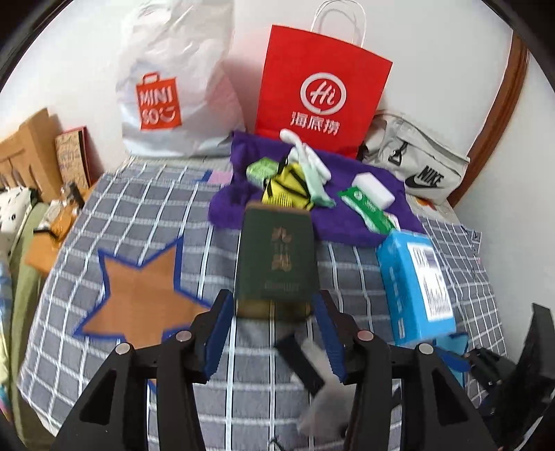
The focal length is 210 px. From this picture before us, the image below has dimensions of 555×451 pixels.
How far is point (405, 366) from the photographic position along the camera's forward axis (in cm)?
6.0

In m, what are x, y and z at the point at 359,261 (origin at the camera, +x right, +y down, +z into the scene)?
(0.127, 0.029, 0.297)

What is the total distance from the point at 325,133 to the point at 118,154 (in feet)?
2.01

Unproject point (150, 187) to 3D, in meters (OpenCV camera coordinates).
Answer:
(-0.206, -0.090, 0.304)

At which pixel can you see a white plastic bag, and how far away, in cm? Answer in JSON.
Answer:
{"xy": [173, 83], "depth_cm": 22.1}

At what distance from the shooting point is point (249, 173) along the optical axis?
1.096 feet

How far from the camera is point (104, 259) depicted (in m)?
0.21

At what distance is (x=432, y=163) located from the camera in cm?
38.3

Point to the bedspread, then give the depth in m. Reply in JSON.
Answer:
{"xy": [139, 222], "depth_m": 0.265}

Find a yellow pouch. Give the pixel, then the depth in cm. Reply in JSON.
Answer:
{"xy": [286, 189], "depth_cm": 31.3}

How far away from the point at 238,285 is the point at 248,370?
92 millimetres

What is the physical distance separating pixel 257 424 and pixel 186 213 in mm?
283

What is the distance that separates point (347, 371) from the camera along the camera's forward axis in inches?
2.46

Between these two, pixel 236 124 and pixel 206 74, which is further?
pixel 236 124

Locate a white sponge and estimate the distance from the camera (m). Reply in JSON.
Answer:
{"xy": [373, 186], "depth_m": 0.374}

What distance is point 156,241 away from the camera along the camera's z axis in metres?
0.25

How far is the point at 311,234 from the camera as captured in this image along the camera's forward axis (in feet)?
0.75

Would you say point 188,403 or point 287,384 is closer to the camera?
point 188,403

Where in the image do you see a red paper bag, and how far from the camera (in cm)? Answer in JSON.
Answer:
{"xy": [323, 90], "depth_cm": 30.7}

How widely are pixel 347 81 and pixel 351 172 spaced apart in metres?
0.20

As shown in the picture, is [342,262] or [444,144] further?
[444,144]

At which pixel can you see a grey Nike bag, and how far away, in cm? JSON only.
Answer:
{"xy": [416, 163], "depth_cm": 38.9}

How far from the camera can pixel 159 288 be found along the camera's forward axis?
0.22 meters
